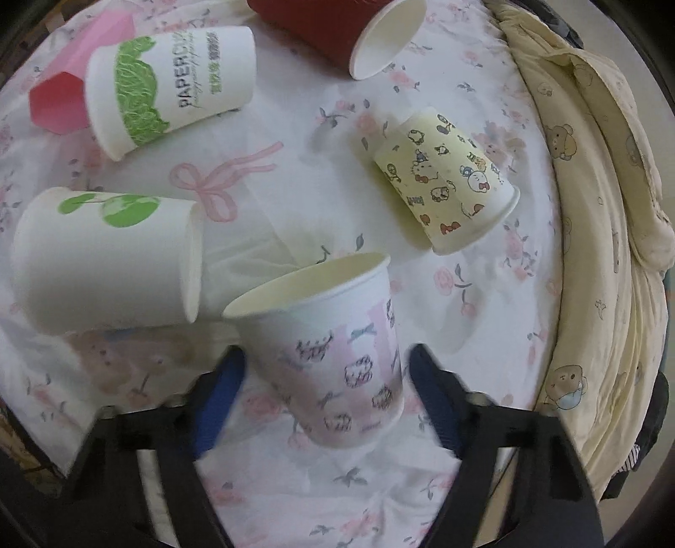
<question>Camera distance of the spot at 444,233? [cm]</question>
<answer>13.0 centimeters</answer>
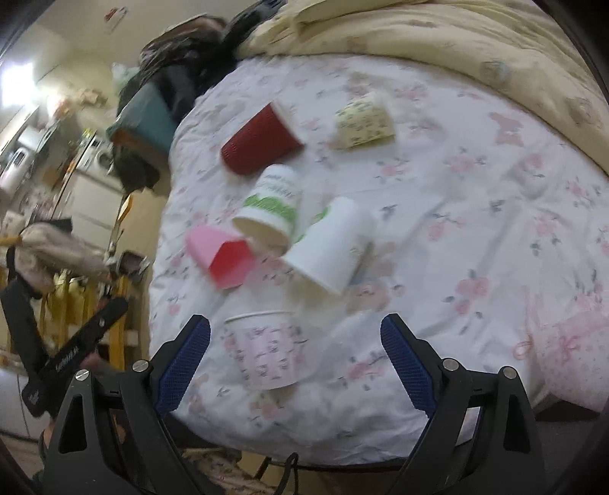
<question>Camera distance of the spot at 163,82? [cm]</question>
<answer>56.2 centimeters</answer>
